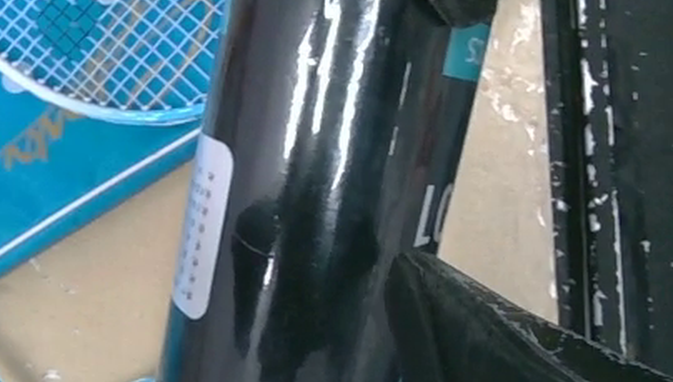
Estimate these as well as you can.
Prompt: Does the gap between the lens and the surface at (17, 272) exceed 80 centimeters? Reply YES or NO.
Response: NO

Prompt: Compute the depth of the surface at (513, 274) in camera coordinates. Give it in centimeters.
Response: 32.1 centimeters

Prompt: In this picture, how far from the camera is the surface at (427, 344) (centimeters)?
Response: 14.4 centimeters

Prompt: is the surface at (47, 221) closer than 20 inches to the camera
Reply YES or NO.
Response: YES

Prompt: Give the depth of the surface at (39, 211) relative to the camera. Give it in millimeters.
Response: 328 millimeters

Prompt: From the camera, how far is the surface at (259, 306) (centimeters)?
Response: 15.8 centimeters

